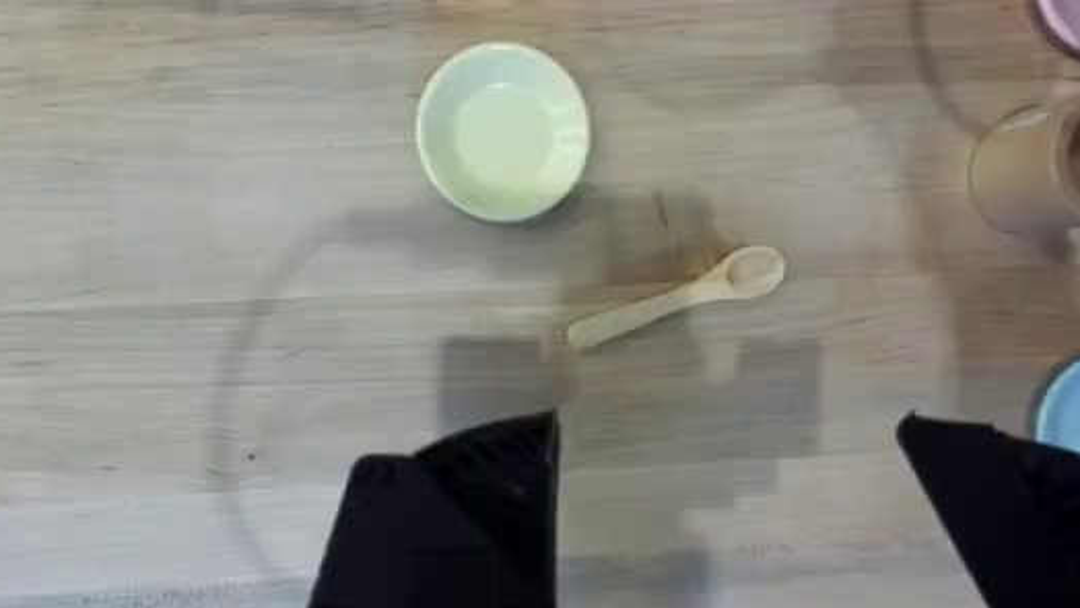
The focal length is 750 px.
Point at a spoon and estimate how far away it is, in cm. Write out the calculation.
Pixel: (745, 277)
Edge pixels: (569, 327), (784, 262)
Apparent size = √((784 - 569)² + (327 - 262)²) = 225 px
Real size ≈ 11.0 cm
Depth = focal length · real size / apparent size = 750 · 11.0 / 225 = 36.7 cm
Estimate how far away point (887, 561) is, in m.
0.40
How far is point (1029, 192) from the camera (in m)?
0.34
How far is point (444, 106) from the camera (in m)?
0.35
